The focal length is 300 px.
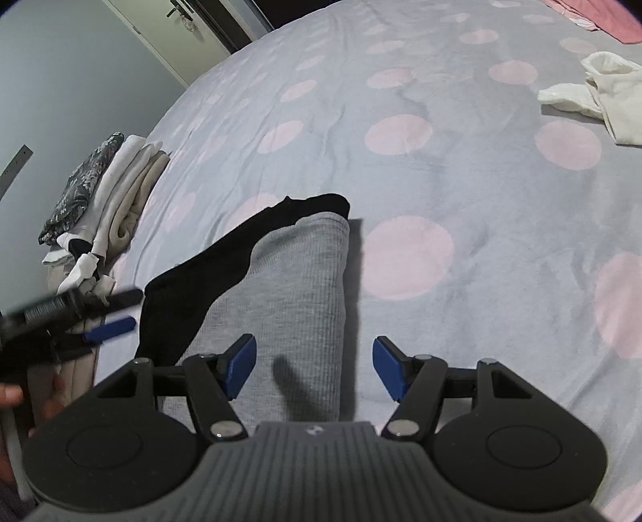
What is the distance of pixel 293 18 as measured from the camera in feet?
5.65

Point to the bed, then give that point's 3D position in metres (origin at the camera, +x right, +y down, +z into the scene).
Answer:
(462, 169), at (0.119, -0.084, 0.216)

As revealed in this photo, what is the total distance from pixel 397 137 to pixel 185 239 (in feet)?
0.94

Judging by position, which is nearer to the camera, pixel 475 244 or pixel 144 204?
pixel 475 244

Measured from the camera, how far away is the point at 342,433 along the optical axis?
0.05 metres

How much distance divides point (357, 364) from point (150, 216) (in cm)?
47.3

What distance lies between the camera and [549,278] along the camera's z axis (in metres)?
0.14

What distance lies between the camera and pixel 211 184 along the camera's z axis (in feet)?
1.34

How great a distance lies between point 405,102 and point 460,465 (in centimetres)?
35.5

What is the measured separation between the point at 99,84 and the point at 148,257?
2.21 m

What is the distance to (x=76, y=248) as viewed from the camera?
1.342ft

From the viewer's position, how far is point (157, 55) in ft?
6.27

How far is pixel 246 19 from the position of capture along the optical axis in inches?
66.81

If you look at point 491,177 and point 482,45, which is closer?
point 491,177

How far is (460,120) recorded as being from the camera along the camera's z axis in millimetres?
245

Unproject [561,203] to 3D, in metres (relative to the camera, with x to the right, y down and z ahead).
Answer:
(0.176, -0.048, 0.158)

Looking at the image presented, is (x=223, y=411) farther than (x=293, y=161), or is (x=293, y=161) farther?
(x=293, y=161)

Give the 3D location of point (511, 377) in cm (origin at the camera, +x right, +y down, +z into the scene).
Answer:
(5.9, 3.2, 7.3)
